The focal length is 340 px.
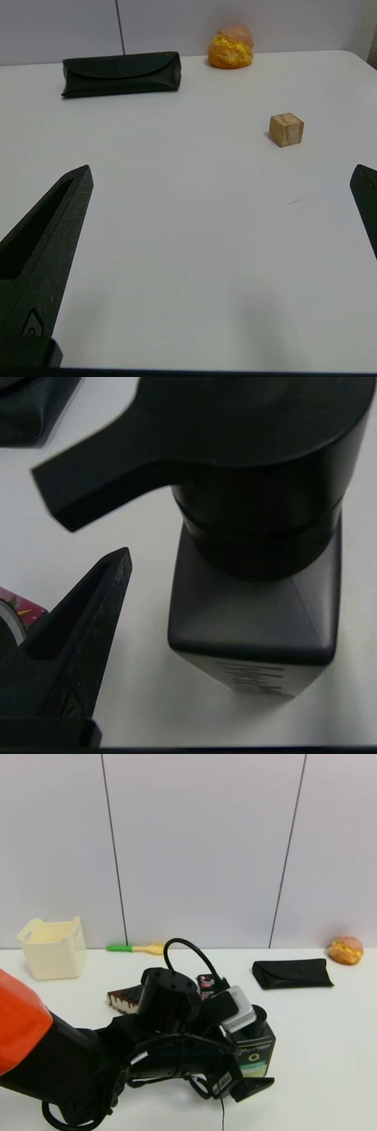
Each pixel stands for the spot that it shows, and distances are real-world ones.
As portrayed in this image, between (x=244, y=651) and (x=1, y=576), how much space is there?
194 millimetres

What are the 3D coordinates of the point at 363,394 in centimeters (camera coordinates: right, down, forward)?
(2.4, -2.4, 4.4)

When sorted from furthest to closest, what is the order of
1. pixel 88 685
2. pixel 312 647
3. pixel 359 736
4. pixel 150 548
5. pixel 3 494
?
pixel 3 494 → pixel 150 548 → pixel 359 736 → pixel 88 685 → pixel 312 647

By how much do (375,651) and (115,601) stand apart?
0.380ft

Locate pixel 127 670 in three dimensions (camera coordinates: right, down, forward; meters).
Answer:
(-0.029, 0.052, 0.171)

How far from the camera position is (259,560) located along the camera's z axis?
6.6 cm

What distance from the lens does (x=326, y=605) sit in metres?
0.067

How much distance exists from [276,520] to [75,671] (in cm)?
5.8

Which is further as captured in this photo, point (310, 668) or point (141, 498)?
point (141, 498)

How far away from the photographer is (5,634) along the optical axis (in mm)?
164

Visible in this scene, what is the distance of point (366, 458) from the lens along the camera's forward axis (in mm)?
186

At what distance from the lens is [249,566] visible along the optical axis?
0.226 feet

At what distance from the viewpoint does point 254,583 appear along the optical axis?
2.85 inches

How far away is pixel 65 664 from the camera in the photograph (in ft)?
0.253

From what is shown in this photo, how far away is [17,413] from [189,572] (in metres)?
0.238

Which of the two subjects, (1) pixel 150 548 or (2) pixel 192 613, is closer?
(2) pixel 192 613

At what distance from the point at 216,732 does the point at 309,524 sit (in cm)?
12.2

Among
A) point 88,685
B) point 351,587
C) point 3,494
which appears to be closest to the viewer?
point 88,685

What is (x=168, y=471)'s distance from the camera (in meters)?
0.051

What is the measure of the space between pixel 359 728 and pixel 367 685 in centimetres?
1.8

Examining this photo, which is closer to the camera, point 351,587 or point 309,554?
point 309,554

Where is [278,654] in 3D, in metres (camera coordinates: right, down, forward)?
(0.018, 0.018, 0.066)

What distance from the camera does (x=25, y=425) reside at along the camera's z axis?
0.832ft
